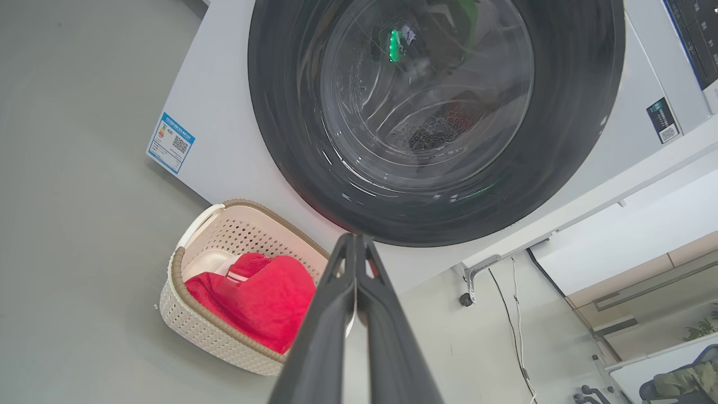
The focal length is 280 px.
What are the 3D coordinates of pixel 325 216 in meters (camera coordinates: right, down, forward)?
(-0.061, 0.003, 0.462)

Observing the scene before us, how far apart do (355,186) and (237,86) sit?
23.2 centimetres

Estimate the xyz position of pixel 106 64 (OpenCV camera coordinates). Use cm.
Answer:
(-50.2, -29.6, 50.3)

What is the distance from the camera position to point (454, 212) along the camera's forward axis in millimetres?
416

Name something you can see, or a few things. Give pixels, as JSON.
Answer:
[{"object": "glass bowl", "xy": [426, 100]}]

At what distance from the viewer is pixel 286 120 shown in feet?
1.34

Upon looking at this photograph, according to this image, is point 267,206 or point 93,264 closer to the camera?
point 93,264

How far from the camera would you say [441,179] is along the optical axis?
42.7cm

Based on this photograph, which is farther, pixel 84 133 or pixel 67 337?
pixel 84 133

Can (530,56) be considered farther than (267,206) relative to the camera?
No

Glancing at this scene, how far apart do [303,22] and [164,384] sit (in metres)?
0.49

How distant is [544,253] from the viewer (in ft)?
7.20

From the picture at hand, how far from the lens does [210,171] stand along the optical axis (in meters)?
0.47

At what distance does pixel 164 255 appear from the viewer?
0.41 metres

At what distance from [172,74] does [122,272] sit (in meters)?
0.51

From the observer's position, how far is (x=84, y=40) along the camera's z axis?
0.49 m

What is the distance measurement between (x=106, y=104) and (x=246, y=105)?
28.3 cm

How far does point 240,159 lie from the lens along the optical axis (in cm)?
45.6
